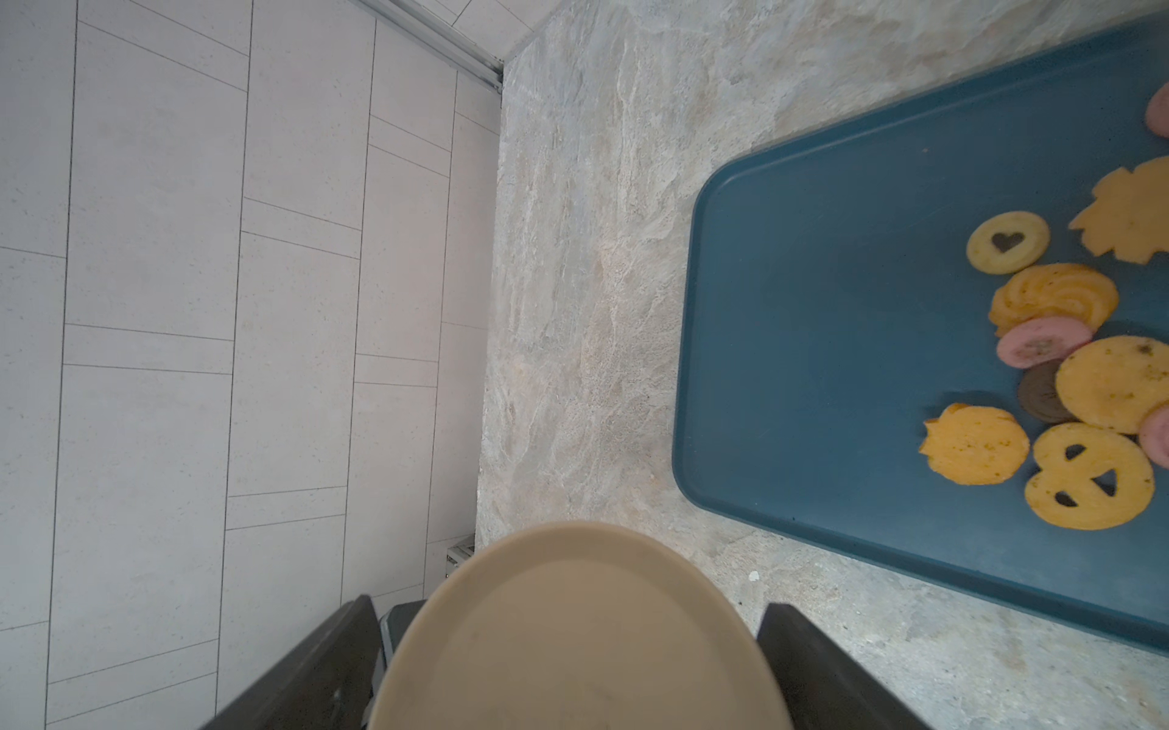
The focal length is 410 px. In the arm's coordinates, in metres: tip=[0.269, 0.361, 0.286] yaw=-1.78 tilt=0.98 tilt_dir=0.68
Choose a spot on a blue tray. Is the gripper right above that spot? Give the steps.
Blue tray: at (838, 333)
Where the gripper would land: (877, 497)
Gap right in the picture ≈ -0.017 m
Gap up in the picture ≈ 0.104 m
Picture right, in the arm's axes = (cos(yaw), sin(yaw)) = (cos(-1.78), sin(-1.78)) = (-0.208, -0.978)
Picture up, in the arm's axes = (-sin(yaw), cos(yaw)) = (0.978, -0.208)
Move = gap right × picture right + gap up × picture up = -0.017 × (-0.208, -0.978) + 0.104 × (0.978, -0.208) = (0.105, -0.005) m
New position = tip + move = (0.269, 0.361) + (0.105, -0.005) = (0.374, 0.356) m
Distance to move = √(0.105² + (-0.005)²) = 0.105 m
Lined up (within 0.02 m)? 0.105 ≥ 0.02, so no
